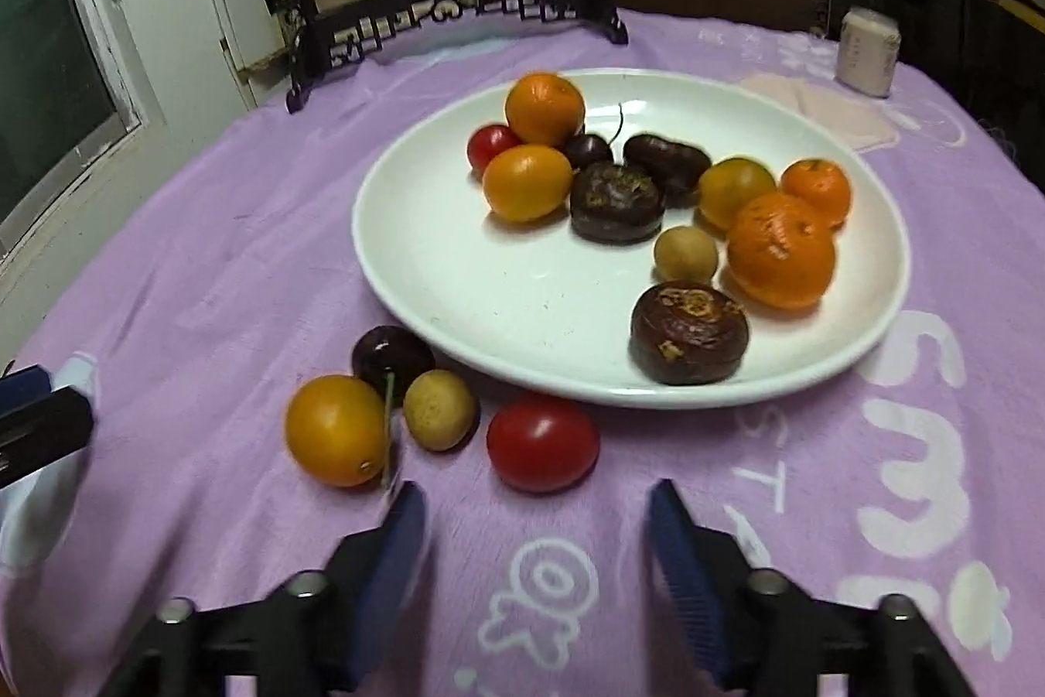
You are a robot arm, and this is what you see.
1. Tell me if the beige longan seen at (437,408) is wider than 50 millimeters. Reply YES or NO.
NO.
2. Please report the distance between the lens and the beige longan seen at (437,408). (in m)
0.145 meters.
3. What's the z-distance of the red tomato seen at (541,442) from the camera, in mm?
131 millimeters.
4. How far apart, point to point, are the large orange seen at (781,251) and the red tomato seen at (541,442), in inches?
4.2 inches.
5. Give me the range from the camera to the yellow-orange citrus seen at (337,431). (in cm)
13.1 centimeters.
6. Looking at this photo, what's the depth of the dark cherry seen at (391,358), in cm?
15.4 centimeters.
